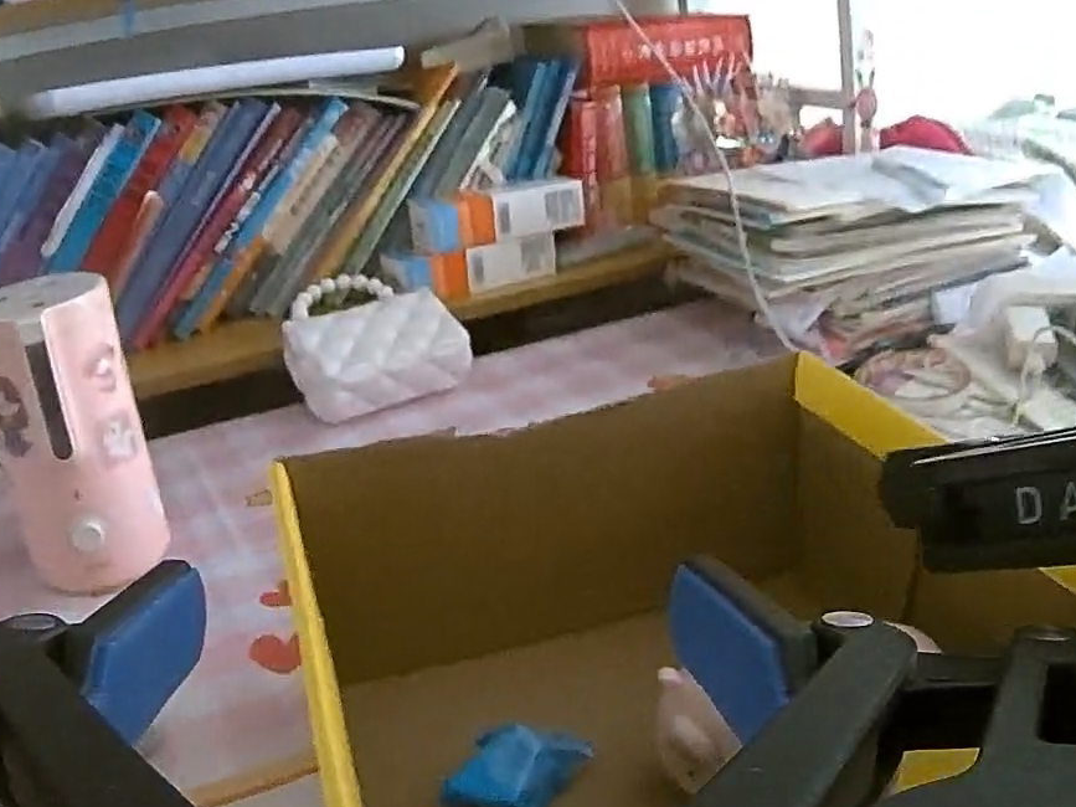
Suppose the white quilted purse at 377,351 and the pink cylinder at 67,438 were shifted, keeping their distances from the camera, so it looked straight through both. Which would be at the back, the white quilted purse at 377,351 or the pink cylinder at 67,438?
the white quilted purse
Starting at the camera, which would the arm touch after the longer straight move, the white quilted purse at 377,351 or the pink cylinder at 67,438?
the white quilted purse
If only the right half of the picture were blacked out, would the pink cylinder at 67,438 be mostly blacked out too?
no
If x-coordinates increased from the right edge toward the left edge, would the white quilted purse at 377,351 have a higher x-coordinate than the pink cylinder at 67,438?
no
